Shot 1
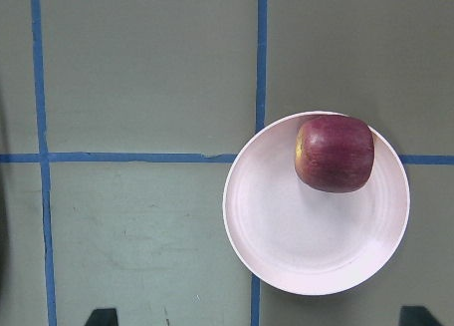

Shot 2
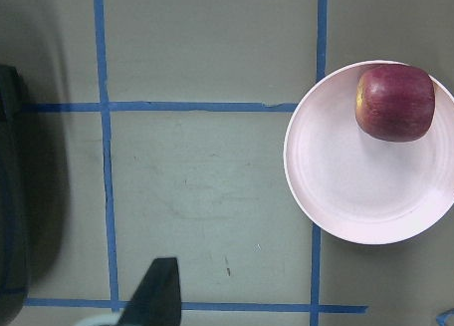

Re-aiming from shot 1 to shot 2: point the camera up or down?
down
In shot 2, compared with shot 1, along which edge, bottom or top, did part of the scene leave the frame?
top
